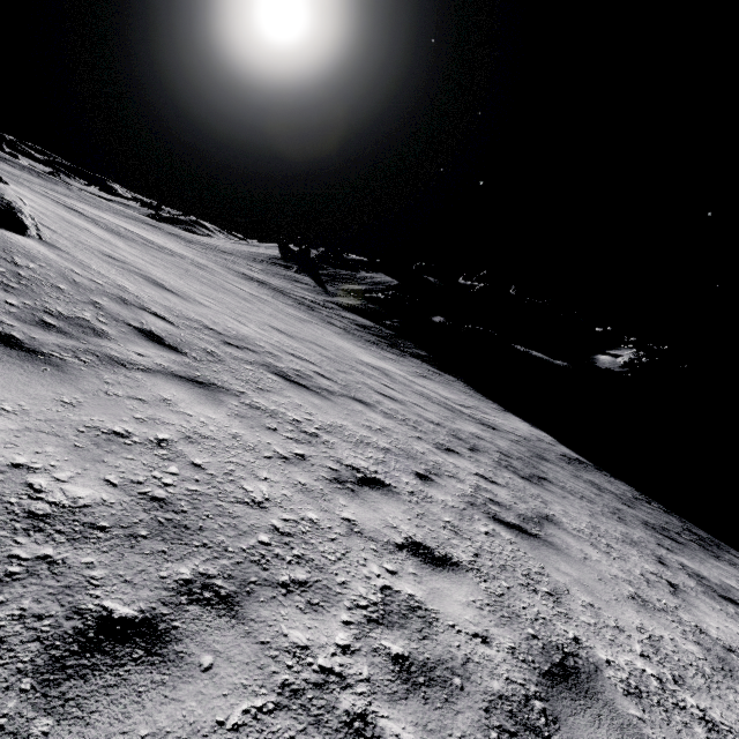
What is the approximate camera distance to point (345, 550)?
258 cm

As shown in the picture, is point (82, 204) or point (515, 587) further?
point (82, 204)

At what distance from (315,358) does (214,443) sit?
7.50 meters

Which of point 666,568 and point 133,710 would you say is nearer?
point 133,710

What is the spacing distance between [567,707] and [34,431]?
3.49 m

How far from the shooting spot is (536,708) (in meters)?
2.07

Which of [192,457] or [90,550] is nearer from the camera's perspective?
[90,550]

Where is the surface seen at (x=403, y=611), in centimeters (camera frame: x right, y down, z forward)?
(21, 150, 229)

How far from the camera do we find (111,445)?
2320mm

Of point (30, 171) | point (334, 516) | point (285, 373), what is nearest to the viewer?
point (334, 516)

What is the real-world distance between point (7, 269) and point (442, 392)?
16.8 metres

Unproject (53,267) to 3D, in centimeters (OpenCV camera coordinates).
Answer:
(-400, -130, 468)

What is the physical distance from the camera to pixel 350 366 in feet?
40.5

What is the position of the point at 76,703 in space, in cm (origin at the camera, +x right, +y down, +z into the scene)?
(-90, 103, 114)

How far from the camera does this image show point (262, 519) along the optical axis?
7.95ft

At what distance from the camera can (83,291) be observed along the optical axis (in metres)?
4.62

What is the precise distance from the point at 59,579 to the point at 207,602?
0.58 m

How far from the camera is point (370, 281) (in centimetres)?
4550

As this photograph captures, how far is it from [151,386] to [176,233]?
147 ft

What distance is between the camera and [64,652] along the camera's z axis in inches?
48.6

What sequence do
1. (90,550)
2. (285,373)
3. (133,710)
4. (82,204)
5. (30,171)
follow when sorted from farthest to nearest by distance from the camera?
1. (30,171)
2. (82,204)
3. (285,373)
4. (90,550)
5. (133,710)

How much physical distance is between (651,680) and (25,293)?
6.67 m

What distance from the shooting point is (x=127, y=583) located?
1562mm
